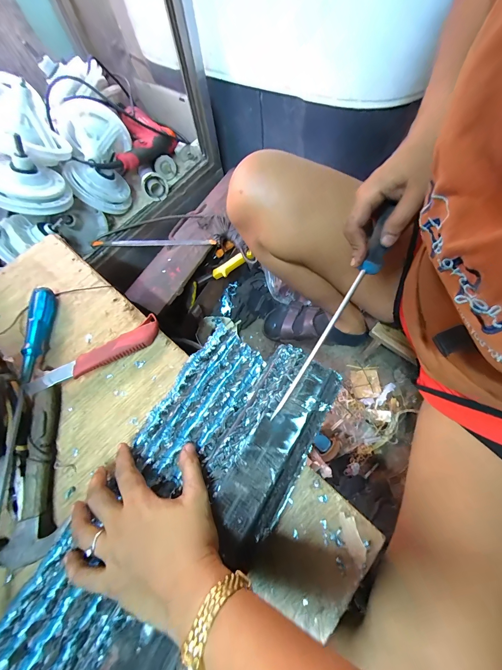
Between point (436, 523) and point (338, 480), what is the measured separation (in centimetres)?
23.8

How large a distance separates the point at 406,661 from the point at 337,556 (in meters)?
0.125

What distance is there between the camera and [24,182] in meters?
0.501

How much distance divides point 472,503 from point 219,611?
13.80 inches

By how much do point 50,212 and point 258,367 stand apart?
0.524 meters

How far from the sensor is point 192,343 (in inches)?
24.99

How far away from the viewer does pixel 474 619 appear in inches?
10.76

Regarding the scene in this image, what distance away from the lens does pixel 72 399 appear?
0.346 metres

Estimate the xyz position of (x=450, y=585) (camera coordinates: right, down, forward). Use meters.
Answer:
(0.216, 0.271, 0.293)

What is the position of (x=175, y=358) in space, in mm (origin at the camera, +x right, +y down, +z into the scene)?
(-101, 31, 364)

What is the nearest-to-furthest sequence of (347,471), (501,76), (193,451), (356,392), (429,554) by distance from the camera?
(501,76) < (193,451) < (429,554) < (347,471) < (356,392)

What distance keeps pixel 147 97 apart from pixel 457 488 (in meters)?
1.065

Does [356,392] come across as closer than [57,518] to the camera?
No

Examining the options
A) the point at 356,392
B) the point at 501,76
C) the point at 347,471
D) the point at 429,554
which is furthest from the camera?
the point at 356,392

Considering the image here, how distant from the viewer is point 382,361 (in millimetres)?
677

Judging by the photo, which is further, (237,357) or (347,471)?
(347,471)

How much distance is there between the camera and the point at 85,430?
331mm

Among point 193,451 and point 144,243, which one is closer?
point 193,451

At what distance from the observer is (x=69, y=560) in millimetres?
242

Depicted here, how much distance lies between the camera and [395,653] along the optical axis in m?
0.275

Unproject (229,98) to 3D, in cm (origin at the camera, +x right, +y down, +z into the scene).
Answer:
(-4.9, -53.6, 61.6)

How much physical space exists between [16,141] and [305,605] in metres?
0.773

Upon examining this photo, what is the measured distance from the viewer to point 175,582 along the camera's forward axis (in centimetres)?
20.2
